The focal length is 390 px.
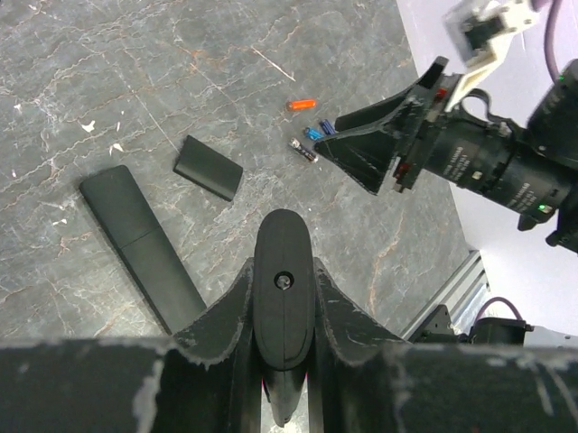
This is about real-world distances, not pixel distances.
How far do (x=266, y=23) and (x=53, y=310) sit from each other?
14.55 inches

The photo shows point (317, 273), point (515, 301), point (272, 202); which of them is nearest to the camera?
point (317, 273)

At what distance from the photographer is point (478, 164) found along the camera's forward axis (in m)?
0.308

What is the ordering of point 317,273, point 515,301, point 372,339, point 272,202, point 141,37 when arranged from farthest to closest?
point 515,301, point 272,202, point 141,37, point 317,273, point 372,339

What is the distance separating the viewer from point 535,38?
61.2 centimetres

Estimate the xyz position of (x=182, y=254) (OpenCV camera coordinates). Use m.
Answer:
(-0.092, 0.033, 0.337)

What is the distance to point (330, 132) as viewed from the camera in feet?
1.620

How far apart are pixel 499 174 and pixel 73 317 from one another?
0.336 metres

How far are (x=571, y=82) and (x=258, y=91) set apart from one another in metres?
0.284

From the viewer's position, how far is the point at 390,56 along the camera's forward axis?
25.49 inches

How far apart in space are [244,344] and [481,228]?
78.4 cm

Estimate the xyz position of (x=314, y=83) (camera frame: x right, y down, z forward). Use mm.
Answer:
(33, -170, 498)

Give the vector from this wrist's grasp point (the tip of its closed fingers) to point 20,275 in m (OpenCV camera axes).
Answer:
(-0.175, 0.020, 0.105)

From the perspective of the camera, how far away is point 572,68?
25.4cm

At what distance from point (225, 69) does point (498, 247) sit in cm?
62.9

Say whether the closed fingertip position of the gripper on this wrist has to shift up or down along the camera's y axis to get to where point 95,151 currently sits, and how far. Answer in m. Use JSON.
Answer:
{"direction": "up", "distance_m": 0.069}

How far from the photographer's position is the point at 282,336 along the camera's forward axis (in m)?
0.089

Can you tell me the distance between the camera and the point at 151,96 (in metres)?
0.337

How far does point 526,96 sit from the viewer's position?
2.110 feet

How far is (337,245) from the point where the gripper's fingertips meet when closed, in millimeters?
338

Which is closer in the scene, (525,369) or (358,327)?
(525,369)

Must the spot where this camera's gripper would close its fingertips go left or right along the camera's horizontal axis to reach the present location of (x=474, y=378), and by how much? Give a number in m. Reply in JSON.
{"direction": "right", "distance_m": 0.017}

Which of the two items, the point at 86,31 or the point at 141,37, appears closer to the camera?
the point at 86,31

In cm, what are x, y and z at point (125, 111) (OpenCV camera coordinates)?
(-13.4, -8.7, 32.0)

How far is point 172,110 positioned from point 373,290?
0.337 m

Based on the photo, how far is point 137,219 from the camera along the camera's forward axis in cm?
30.3

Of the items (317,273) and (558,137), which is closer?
(317,273)
